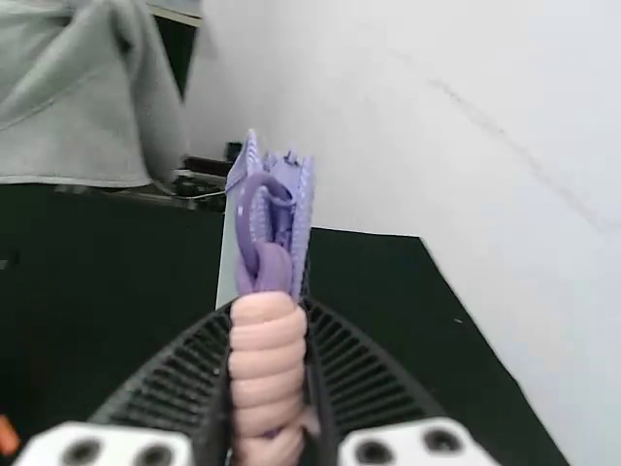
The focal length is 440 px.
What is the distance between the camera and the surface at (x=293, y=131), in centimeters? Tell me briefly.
The depth is 116.0 cm.
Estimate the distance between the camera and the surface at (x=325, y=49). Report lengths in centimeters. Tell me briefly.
Looks like 100.7 cm.
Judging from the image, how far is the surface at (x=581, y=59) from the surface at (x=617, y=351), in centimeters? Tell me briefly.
Roughly 29.8 cm.
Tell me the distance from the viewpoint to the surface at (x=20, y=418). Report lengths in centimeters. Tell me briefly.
Estimated at 34.5 cm.
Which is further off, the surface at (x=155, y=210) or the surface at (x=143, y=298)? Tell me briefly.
The surface at (x=155, y=210) is the farther one.
